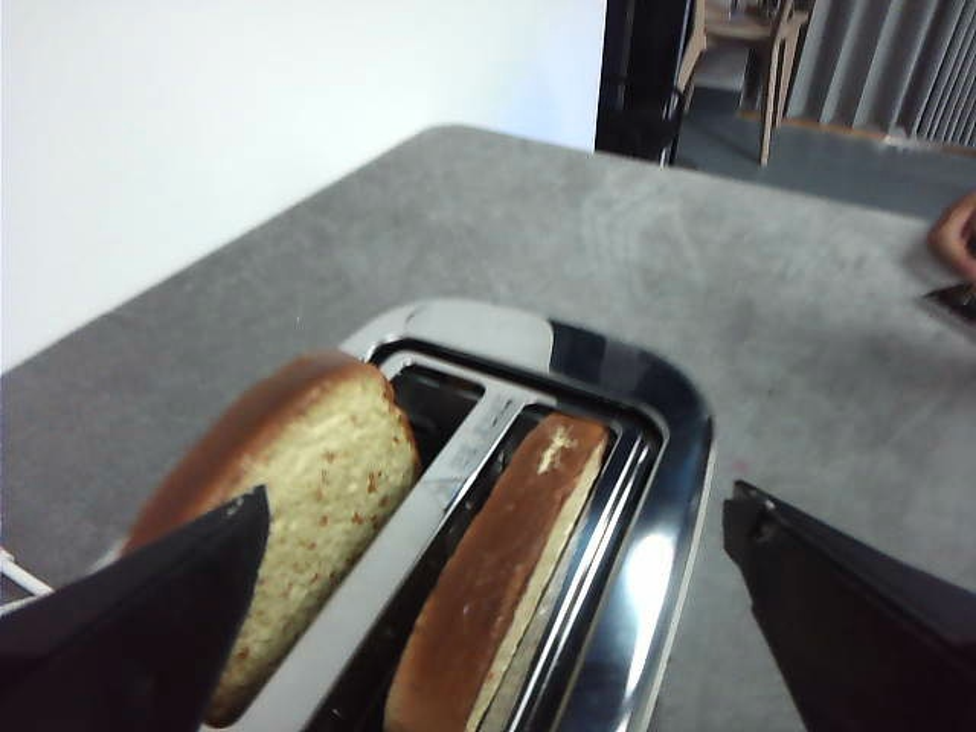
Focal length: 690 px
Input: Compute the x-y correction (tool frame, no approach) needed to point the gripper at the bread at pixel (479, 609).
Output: 4 mm left, 33 mm down.
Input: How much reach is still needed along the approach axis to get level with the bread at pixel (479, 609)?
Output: Roughly 11 mm.
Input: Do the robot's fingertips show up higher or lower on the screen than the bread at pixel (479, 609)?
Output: Higher.
